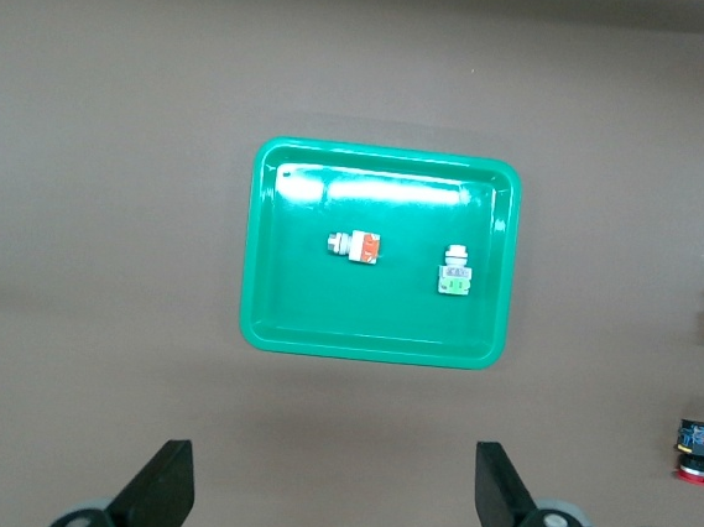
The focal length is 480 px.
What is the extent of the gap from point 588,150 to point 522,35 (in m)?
0.17

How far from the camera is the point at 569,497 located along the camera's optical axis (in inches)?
24.86

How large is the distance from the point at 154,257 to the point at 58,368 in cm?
18.9

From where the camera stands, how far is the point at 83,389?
62.4cm

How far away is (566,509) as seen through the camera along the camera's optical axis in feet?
2.07

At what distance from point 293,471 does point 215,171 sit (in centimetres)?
40.4

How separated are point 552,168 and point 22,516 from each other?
2.712 feet

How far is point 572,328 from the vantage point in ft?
2.06

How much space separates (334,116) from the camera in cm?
61.8

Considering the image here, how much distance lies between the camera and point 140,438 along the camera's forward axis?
625mm

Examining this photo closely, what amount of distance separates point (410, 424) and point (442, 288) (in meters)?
0.19

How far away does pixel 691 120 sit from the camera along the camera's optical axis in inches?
24.47

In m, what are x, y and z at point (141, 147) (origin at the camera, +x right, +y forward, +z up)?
(-0.267, 0.617, 0.147)

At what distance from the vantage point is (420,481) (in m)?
0.63

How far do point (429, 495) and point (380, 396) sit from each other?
15.1 cm

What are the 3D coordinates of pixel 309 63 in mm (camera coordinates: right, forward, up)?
(-53, 617, 255)

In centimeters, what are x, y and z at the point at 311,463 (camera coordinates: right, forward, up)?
(-5.3, 62.8, -26.3)

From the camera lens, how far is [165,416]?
24.61 inches
